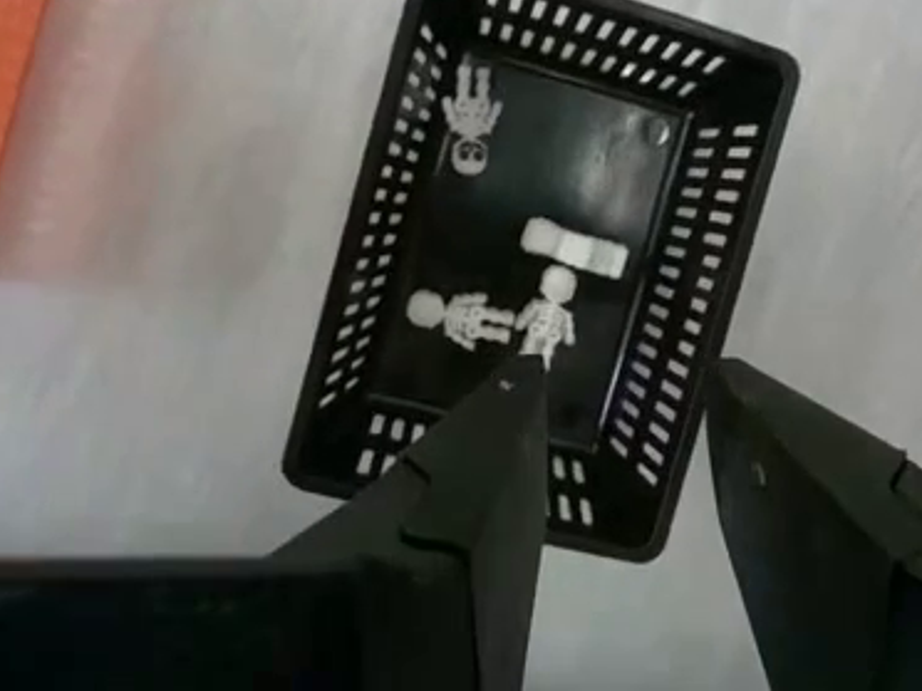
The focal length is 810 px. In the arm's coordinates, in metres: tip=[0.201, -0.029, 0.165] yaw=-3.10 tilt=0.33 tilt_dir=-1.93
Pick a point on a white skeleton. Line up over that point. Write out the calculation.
White skeleton: pixel (477, 323)
Spot straight below the gripper: (524, 289)
Gap right in the picture ~ -0.015 m
Gap up in the picture ~ -0.010 m
Picture right, in the arm's axes = (cos(yaw), sin(yaw)) = (cos(-3.10), sin(-3.10)) = (-0.999, -0.042)
Picture up, in the arm's axes = (-sin(yaw), cos(yaw)) = (0.042, -0.999)
Move = gap right * picture right + gap up * picture up = -0.015 * (-0.999, -0.042) + (-0.010) * (0.042, -0.999) = (0.015, 0.011) m
New position = tip + move = (0.201, -0.029) + (0.015, 0.011) = (0.216, -0.018) m
Length of the move = sqrt(0.015**2 + 0.011**2) = 0.019 m
Lined up before the move (within 0.02 m)? 0.019 < 0.02, so yes
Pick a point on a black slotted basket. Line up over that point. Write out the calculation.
Black slotted basket: pixel (603, 63)
Spot straight below the gripper: (524, 289)
Gap right in the picture ~ 0.025 m
Gap up in the picture ~ 0.074 m
Picture right, in the arm's axes = (cos(yaw), sin(yaw)) = (cos(-3.10), sin(-3.10)) = (-0.999, -0.042)
Picture up, in the arm's axes = (-sin(yaw), cos(yaw)) = (0.042, -0.999)
Move = gap right * picture right + gap up * picture up = 0.025 * (-0.999, -0.042) + 0.074 * (0.042, -0.999) = (-0.022, -0.075) m
New position = tip + move = (0.201, -0.029) + (-0.022, -0.075) = (0.179, -0.104) m
Length of the move = sqrt((-0.022)**2 + (-0.075)**2) = 0.078 m
Lined up before the move (within 0.02 m)? 0.078 >= 0.02, so no
